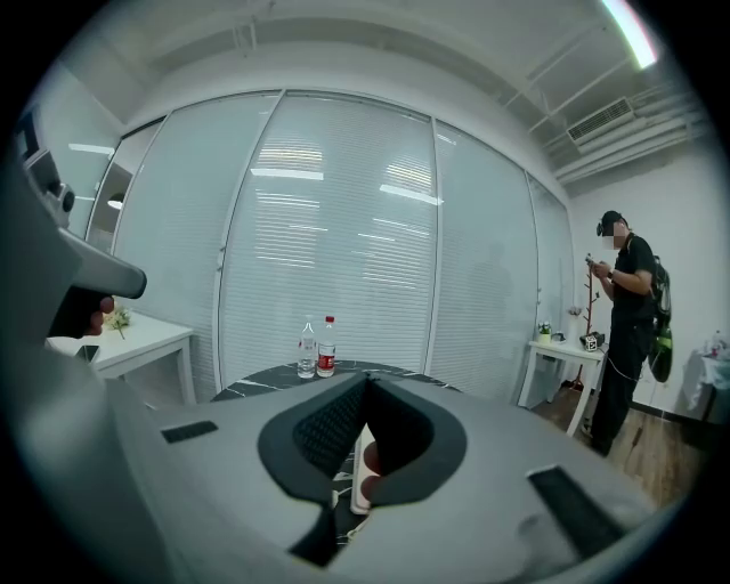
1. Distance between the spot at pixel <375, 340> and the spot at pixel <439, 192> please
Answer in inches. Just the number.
35.8
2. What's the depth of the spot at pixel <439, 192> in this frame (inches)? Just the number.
34.8
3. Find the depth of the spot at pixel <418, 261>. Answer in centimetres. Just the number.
86.7
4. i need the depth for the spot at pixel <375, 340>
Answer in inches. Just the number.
32.7
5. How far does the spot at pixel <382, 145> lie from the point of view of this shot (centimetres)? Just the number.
83.8
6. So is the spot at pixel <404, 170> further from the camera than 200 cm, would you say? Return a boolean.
false
